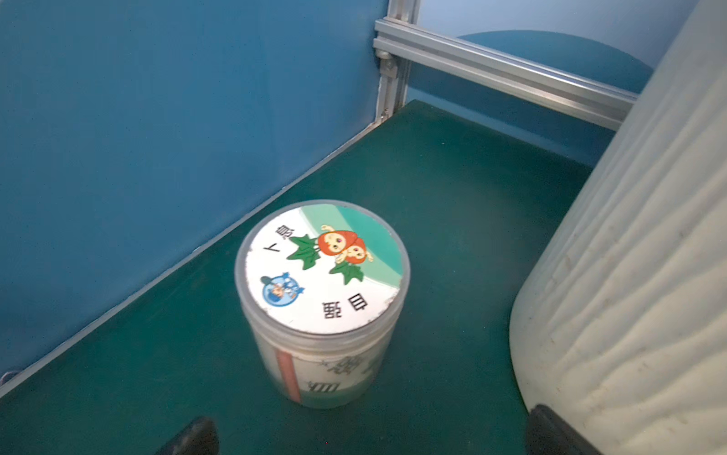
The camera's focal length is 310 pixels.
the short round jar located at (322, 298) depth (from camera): 13.3cm
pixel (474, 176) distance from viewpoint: 35.1cm
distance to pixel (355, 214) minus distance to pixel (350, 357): 3.8cm
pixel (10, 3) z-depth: 14.7cm
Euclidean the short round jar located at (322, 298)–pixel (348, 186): 19.9cm
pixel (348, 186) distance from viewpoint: 32.0cm
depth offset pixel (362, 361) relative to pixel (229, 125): -12.8cm
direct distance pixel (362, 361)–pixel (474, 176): 27.2cm
